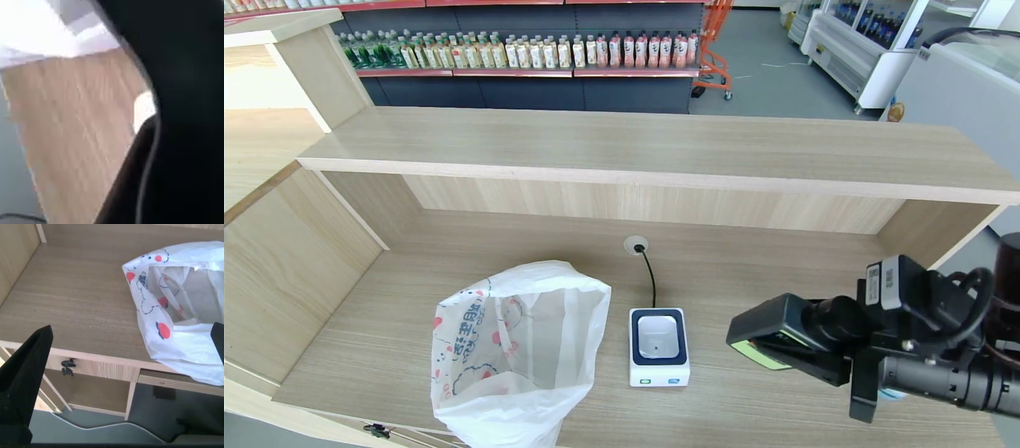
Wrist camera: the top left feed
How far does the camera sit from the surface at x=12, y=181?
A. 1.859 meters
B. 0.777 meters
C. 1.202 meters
C. 1.202 meters
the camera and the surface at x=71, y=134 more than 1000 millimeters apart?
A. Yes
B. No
B. No
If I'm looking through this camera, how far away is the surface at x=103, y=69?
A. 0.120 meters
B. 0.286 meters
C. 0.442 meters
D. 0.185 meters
C. 0.442 meters
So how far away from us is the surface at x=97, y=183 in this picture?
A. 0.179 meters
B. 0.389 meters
B. 0.389 meters
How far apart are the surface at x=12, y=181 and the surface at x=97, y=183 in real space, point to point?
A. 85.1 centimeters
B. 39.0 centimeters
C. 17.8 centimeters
A. 85.1 centimeters
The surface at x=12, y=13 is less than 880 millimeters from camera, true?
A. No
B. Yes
B. Yes
